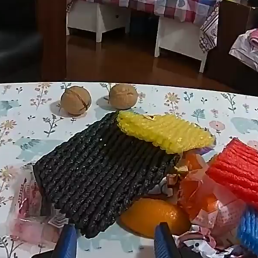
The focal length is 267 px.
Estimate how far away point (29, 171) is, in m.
0.25
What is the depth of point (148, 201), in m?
0.21
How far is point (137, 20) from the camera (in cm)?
212.6
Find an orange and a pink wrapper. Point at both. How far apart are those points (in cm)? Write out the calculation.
Orange: at (154, 215), depth: about 20.2 cm
Pink wrapper: at (33, 218), depth: about 20.7 cm
Offset in the image plane: about 9.7 cm
Depth offset = 20.7 - 20.2 = 0.5 cm
Straight-line distance = sqrt(offset in the image plane^2 + depth offset^2) = sqrt(9.7^2 + 0.5^2) = 9.7 cm
